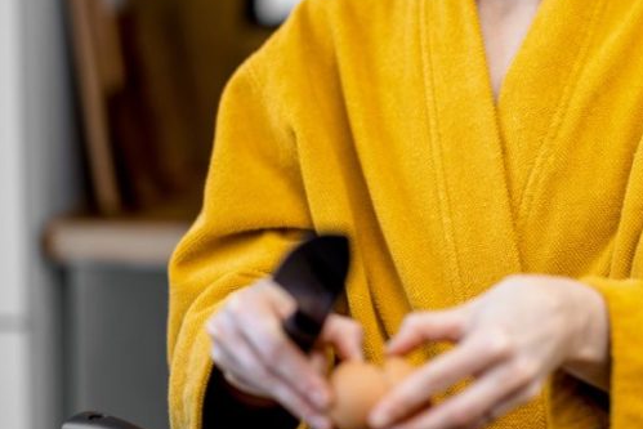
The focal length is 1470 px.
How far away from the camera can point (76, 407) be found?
2.39 m

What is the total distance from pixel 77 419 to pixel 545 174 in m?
0.42

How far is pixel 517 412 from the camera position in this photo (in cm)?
123

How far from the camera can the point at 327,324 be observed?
1.02 m

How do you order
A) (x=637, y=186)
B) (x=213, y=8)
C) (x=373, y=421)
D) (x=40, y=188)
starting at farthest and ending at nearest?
(x=213, y=8) > (x=40, y=188) > (x=637, y=186) > (x=373, y=421)

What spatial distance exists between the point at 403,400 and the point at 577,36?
17.9 inches

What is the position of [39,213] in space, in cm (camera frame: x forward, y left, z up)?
(233, 44, 0)

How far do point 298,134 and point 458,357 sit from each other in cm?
43

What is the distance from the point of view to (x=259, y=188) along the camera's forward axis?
1.31 metres

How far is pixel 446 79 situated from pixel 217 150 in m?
0.22

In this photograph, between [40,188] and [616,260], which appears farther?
[40,188]

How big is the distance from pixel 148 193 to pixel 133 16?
33 cm

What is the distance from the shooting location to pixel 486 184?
123cm

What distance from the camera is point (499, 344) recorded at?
898 mm

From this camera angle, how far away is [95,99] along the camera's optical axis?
241 cm

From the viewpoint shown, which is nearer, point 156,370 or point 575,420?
point 575,420

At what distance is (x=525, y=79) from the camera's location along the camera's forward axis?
4.05 ft

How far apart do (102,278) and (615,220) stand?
4.30ft

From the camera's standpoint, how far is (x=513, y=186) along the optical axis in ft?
4.06

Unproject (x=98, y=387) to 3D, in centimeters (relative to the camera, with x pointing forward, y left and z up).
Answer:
(239, 35, -27)

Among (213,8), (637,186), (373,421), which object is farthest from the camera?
(213,8)

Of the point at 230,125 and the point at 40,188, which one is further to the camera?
the point at 40,188

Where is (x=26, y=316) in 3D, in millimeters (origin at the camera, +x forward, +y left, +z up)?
(2303, 448, -154)
